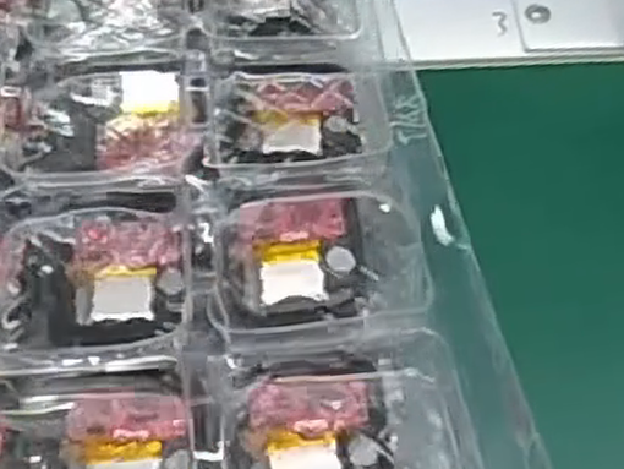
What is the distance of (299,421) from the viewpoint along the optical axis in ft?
0.770

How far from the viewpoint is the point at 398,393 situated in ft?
0.752

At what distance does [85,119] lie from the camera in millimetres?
283

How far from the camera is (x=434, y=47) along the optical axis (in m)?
0.387

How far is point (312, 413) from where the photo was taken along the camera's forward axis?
23.5cm

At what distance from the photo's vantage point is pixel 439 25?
39.2 cm

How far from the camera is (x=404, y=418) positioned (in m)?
0.228
